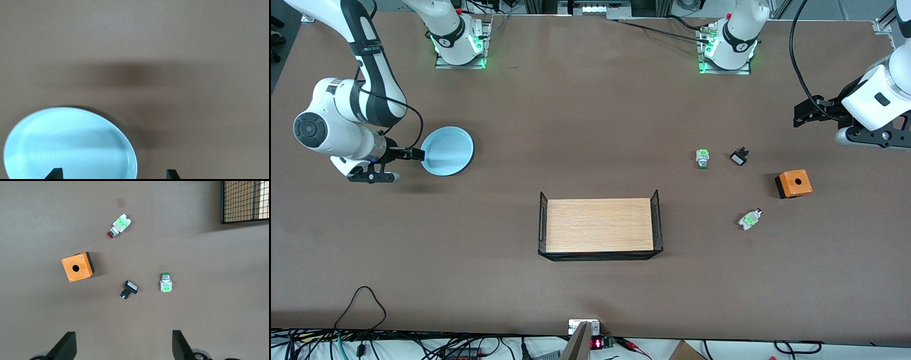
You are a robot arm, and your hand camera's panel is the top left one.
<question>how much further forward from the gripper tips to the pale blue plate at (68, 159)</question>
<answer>9.9 cm</answer>
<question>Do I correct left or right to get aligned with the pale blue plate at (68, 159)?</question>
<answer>left</answer>
